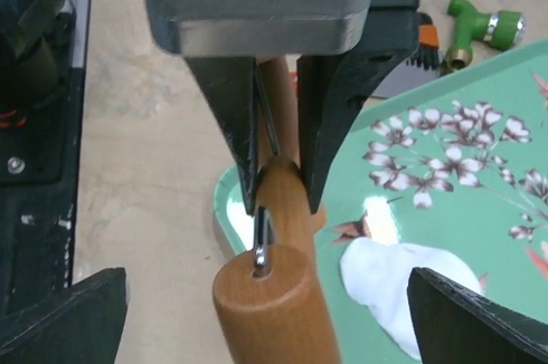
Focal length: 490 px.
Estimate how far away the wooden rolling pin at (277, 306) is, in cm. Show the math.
True span ≈ 2.7 cm
Edges: (219, 318), (323, 298)
Span in the image = √((323 − 219)² + (318 − 298)²) = 106 px
Depth = focal length × true span ÷ span in the image = 490 × 2.7 ÷ 106 = 12.5 cm
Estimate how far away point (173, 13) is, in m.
0.09
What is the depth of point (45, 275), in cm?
37.7
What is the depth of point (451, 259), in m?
0.41
